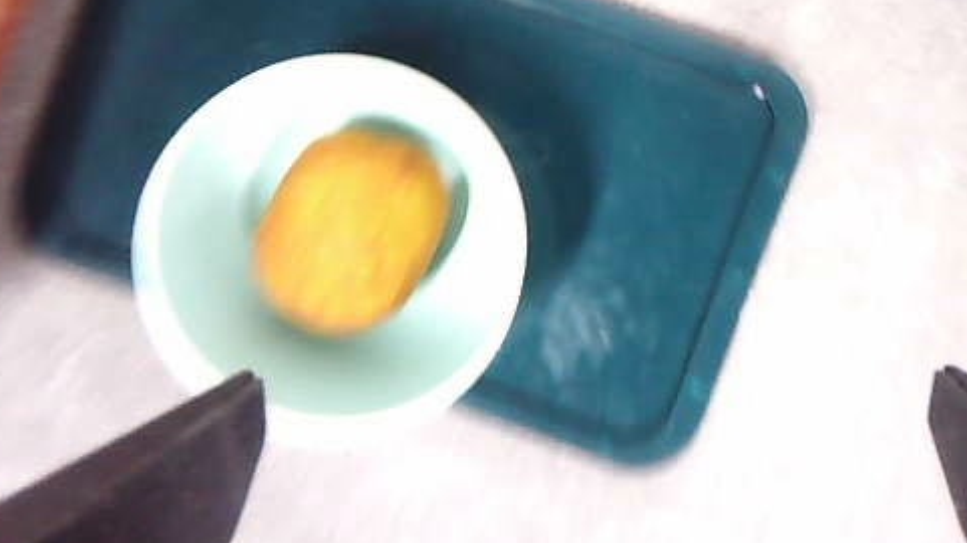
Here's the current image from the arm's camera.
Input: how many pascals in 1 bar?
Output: There are 100,000 pascals in 1 bar.
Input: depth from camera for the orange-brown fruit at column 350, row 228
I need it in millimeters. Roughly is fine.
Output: Approx. 294 mm.
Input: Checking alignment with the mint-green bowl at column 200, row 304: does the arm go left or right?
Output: Left.
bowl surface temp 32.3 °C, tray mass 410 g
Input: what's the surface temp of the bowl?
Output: The bowl's surface temperature is 32.3 °C.
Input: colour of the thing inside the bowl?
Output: yellow-orange
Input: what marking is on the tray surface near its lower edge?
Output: a pale, whitish smudge
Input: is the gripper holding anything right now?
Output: No, the jaws are open and nothing is held between them.
